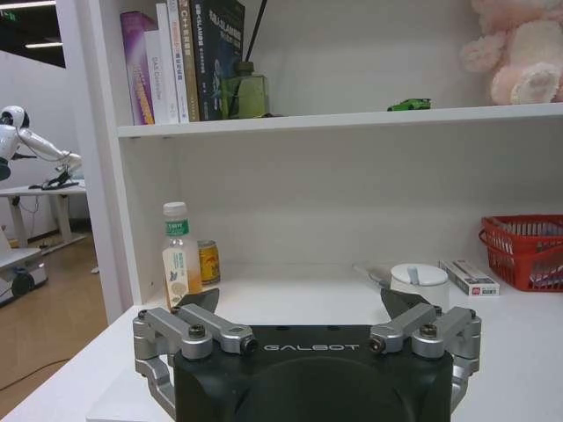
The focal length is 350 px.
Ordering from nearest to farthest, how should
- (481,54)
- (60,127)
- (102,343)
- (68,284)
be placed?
(102,343) < (481,54) < (68,284) < (60,127)

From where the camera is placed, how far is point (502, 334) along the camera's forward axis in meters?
0.531

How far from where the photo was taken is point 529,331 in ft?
1.756

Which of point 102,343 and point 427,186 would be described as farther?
point 427,186

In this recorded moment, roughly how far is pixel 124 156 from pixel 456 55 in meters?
0.711

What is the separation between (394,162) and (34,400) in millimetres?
766

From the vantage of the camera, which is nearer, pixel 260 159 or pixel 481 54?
pixel 481 54

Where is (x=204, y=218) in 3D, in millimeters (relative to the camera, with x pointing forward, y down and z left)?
(885, 6, 200)

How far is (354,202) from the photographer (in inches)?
32.70

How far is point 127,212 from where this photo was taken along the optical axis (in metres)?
0.646

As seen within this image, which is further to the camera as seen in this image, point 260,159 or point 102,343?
point 260,159

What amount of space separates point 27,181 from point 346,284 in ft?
13.948

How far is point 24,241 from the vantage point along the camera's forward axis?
3360 millimetres

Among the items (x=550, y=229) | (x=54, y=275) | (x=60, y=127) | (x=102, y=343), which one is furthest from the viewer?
(x=60, y=127)

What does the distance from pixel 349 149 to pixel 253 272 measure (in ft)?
1.215

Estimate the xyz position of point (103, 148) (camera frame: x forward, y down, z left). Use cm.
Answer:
(88.2, -17.5, 46.0)

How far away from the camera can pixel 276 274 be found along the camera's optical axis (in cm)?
81.5

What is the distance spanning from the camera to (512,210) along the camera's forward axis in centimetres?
79.1

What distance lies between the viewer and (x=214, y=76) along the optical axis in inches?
25.72

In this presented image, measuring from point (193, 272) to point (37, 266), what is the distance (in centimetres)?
277.1

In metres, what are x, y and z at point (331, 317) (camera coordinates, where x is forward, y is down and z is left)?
(0.611, 0.179, -0.085)

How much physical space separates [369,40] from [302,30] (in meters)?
0.149

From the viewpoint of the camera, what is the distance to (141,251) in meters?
0.688
